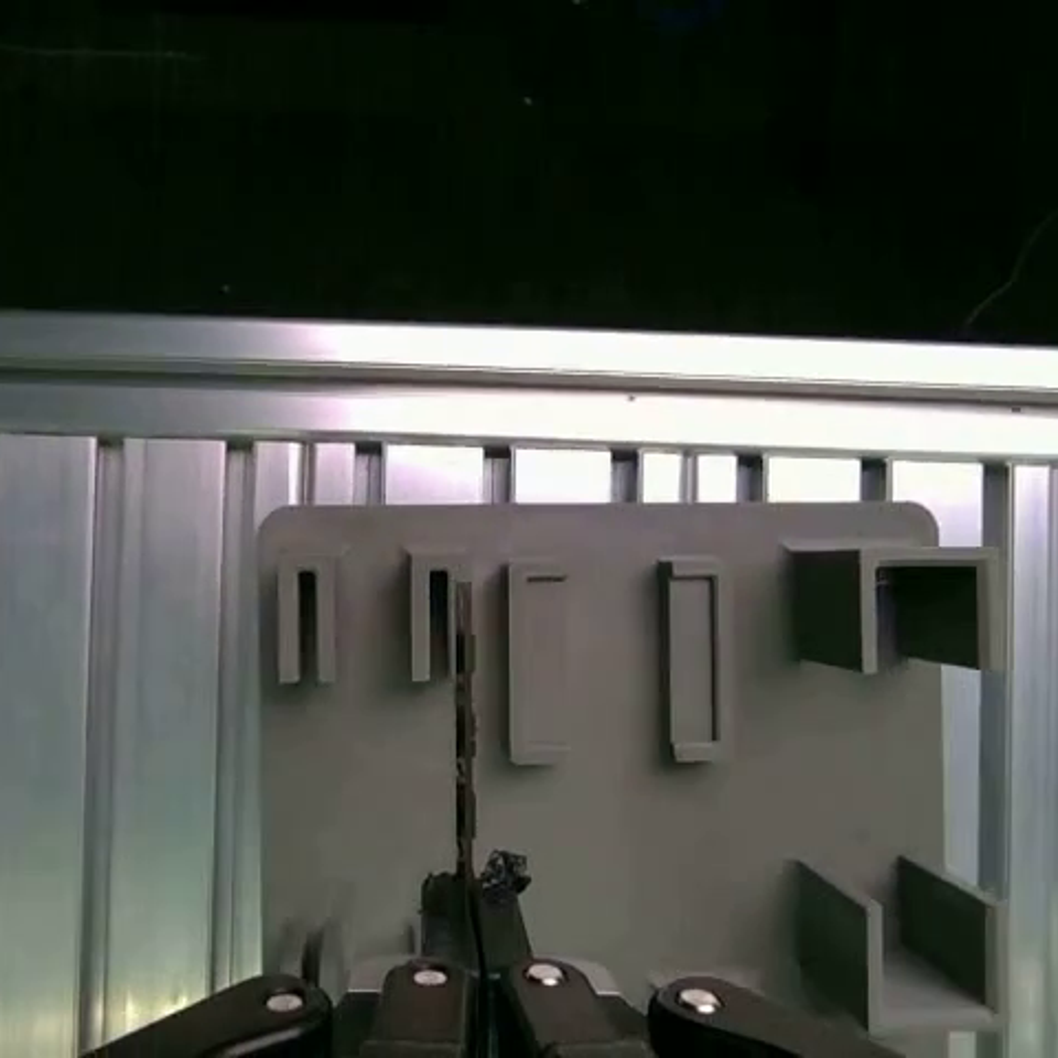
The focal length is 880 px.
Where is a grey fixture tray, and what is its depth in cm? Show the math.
Location: (708, 695)
Edges: (263, 769), (942, 769)
Size in the image = 942 - 263 = 679 px
Physical size ≈ 20.7 cm
Depth = focal length · physical size / size in the image = 880 · 20.7 / 679 = 26.8 cm
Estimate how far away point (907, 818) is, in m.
0.263
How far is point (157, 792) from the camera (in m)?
0.264
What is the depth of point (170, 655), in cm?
26.4
